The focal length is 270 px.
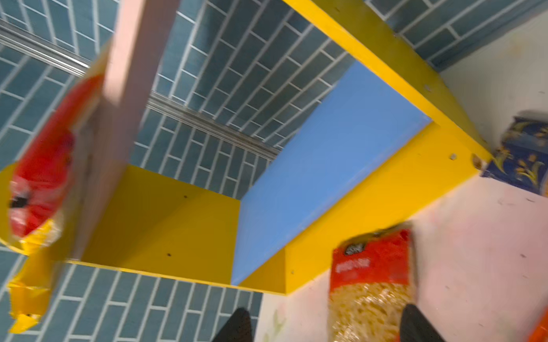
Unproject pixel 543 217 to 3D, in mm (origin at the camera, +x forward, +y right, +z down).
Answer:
(247, 295, 47)

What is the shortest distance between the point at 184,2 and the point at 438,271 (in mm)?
585

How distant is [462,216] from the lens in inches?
12.76

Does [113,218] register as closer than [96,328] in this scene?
Yes

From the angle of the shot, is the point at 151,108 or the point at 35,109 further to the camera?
the point at 151,108

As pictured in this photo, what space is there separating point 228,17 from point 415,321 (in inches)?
21.57

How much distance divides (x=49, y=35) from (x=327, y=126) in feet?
2.163

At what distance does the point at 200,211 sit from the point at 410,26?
1.799 feet

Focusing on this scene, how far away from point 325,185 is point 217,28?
1.209 ft

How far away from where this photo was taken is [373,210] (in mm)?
460

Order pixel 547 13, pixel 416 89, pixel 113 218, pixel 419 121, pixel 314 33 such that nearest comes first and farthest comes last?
pixel 416 89 → pixel 419 121 → pixel 547 13 → pixel 314 33 → pixel 113 218

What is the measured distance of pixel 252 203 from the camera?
0.629 metres

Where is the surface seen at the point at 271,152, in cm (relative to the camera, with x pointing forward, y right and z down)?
(92.6, 0.1, -5.9)

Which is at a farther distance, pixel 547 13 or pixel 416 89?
pixel 547 13

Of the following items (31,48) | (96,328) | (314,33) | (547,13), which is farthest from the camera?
(31,48)

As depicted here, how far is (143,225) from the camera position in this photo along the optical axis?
56.7cm

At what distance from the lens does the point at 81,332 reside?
2.063 ft

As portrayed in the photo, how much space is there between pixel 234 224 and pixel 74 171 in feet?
1.401

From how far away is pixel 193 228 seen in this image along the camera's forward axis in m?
0.610

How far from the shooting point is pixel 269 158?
36.75 inches

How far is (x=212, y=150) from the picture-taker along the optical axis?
853 mm

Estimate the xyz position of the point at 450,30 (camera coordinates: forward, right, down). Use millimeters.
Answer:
(398, 295, -220)

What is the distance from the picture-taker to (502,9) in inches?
13.69
